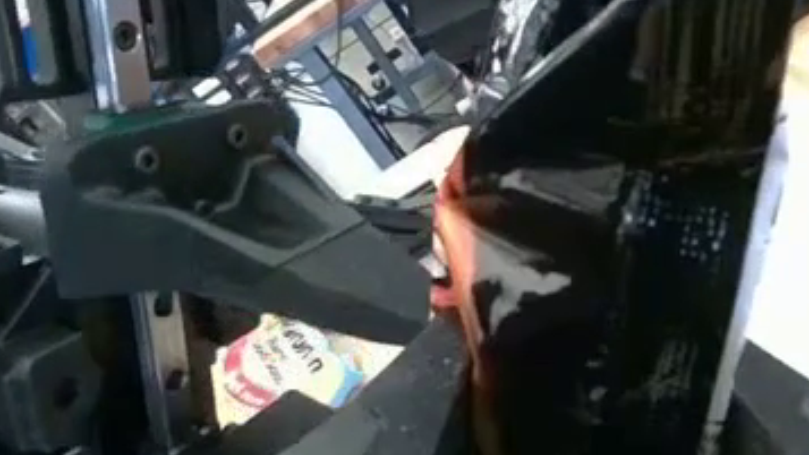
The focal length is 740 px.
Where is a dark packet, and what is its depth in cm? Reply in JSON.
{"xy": [608, 191], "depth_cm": 7.2}
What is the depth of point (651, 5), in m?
0.064
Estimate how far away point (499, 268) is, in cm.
7.8
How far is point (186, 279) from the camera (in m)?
0.145
